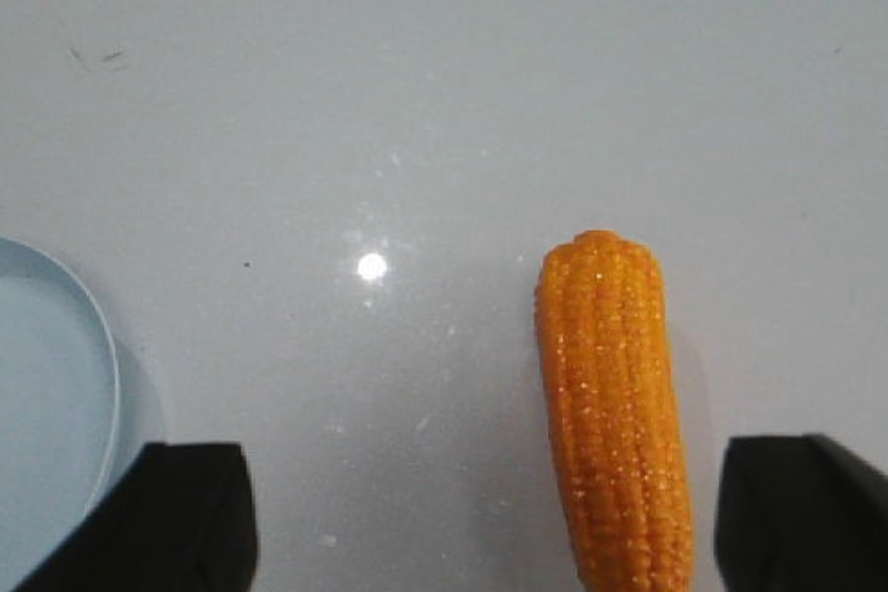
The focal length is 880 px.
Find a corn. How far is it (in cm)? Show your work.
Position in the image: (612, 412)
Edge pixels: (551, 449), (678, 433)
Size in pixels = √((678 - 551)² + (449 - 433)²) = 128 px
True size ≈ 4.1 cm
Distance = focal length · true size / size in pixels = 880 · 4.1 / 128 = 28.2 cm
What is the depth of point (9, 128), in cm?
45.0
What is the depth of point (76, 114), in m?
0.448
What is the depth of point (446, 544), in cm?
31.6
